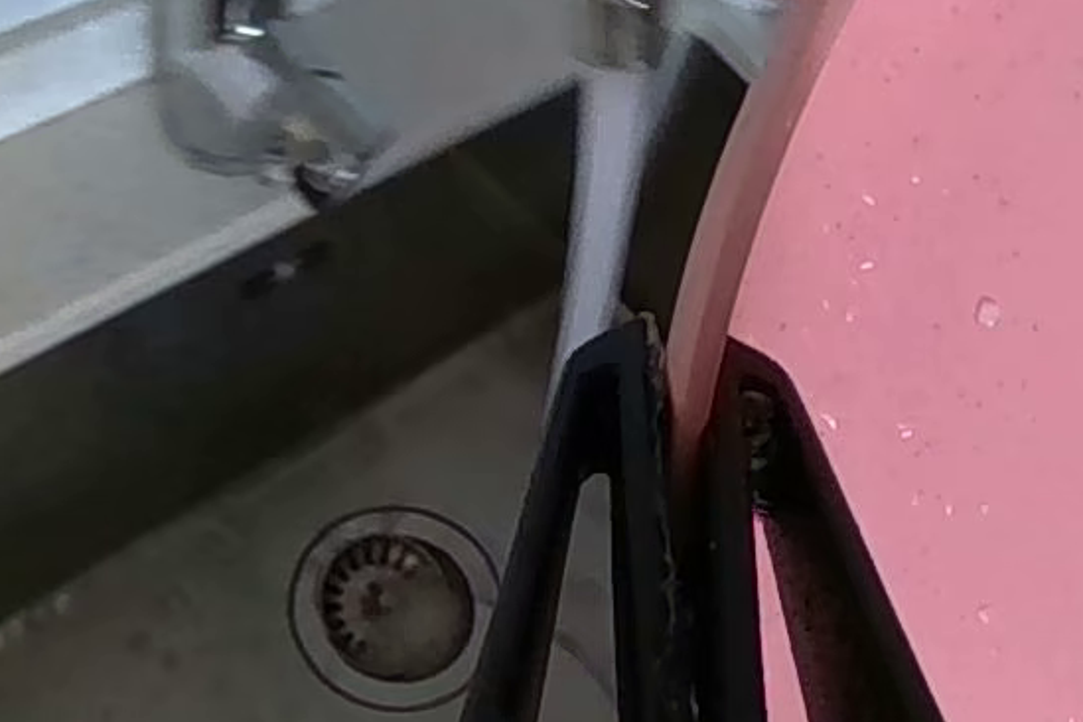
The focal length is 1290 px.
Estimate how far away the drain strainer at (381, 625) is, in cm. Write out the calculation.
Actual size: about 11.4 cm
Opposite edges: (356, 700), (421, 510)
Size in pixels = sqrt((421 - 356)^2 + (700 - 510)^2) = 201 px
Depth = focal length * actual size / size in pixels = 1290 * 11.4 / 201 = 73.2 cm
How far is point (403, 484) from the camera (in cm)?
74.7
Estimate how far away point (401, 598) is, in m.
0.714
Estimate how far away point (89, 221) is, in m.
0.537
